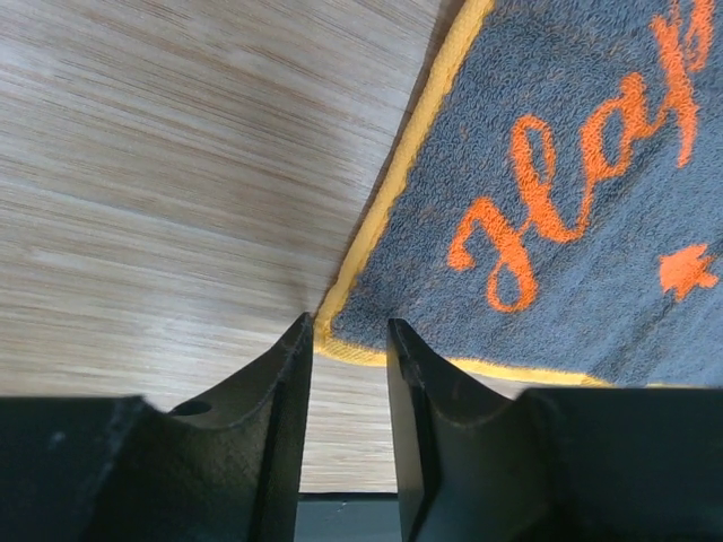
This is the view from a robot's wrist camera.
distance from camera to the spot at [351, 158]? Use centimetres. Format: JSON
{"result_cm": 12.3}
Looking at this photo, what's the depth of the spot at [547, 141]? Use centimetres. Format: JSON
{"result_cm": 13.1}
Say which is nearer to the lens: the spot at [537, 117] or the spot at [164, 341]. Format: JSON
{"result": "spot at [537, 117]"}
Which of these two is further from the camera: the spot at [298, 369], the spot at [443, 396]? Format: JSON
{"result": "spot at [298, 369]"}
